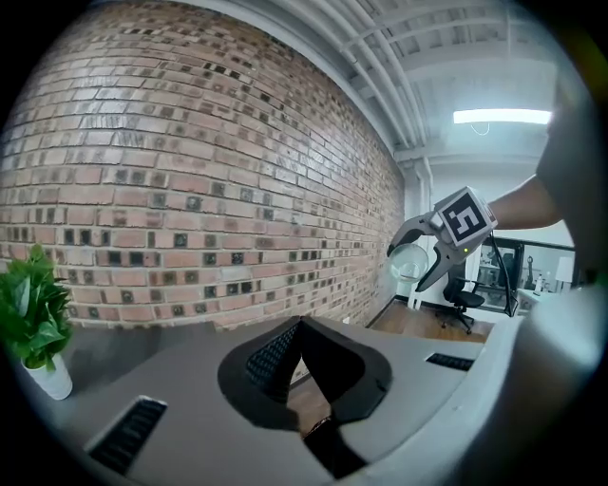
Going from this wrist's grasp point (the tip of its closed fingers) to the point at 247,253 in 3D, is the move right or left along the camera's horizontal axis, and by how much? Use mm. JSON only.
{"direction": "left", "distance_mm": 218}

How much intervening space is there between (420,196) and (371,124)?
1511 millimetres

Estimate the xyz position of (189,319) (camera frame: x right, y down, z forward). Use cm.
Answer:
(-39.5, 27.1, 39.0)

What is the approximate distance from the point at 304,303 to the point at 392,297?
2376 millimetres

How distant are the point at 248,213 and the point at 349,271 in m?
0.843

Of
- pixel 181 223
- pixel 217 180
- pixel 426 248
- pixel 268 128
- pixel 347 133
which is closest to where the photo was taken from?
pixel 181 223

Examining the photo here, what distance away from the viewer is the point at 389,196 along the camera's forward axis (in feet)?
5.350

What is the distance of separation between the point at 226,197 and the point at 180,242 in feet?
0.692

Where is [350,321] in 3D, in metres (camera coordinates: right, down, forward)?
(0.434, 0.724, 1.180)

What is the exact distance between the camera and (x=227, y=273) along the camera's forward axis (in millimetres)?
479

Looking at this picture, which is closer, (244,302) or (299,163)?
(244,302)

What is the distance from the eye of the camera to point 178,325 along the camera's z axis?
360 mm

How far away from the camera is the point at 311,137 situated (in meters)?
0.678

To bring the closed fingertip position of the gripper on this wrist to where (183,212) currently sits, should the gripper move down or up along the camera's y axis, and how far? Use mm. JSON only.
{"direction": "up", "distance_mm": 148}

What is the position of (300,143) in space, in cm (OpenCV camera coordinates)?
(-0.9, -49.5, 63.7)

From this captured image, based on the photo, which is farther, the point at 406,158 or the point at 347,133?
the point at 406,158

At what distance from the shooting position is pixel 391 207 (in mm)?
1700

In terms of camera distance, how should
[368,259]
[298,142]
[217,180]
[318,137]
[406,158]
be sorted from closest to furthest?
1. [217,180]
2. [298,142]
3. [318,137]
4. [368,259]
5. [406,158]

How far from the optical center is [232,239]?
0.482m

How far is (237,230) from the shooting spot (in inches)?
19.32

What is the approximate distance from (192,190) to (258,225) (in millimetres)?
266

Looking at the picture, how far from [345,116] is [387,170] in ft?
3.189

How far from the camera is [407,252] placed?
23.9 cm

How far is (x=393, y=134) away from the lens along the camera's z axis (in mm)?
1592

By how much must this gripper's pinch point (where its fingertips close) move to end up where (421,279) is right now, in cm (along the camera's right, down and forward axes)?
(21.1, 1.6, 10.7)

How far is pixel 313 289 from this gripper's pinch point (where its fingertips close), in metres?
0.716

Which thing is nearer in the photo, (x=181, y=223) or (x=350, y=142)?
(x=181, y=223)
